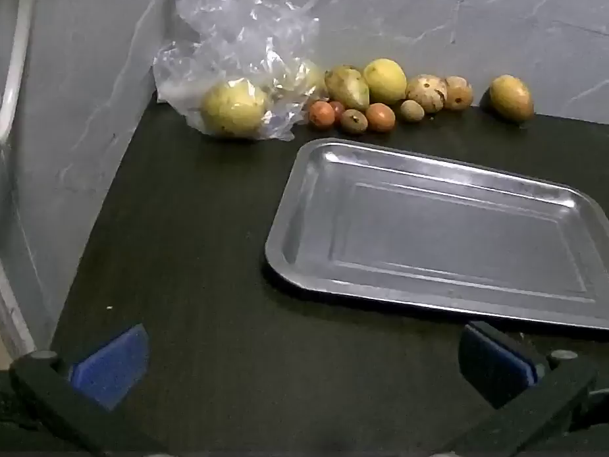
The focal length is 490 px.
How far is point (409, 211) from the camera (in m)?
0.414
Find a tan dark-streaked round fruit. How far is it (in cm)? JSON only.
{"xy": [352, 120], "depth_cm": 50.7}
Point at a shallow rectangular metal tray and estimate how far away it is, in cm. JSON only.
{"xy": [367, 222], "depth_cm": 39.7}
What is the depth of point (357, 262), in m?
0.354
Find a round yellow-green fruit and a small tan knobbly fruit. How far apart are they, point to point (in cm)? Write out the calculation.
Round yellow-green fruit: pixel (385, 79), depth: about 55.7 cm
Small tan knobbly fruit: pixel (458, 91), depth: about 59.0 cm
Gap in the image plane: about 10.0 cm
Depth gap = 59.0 - 55.7 = 3.3 cm
Total distance = sqrt(gap in the image plane^2 + depth gap^2) = sqrt(10.0^2 + 3.3^2) = 10.5 cm
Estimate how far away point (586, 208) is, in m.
0.430
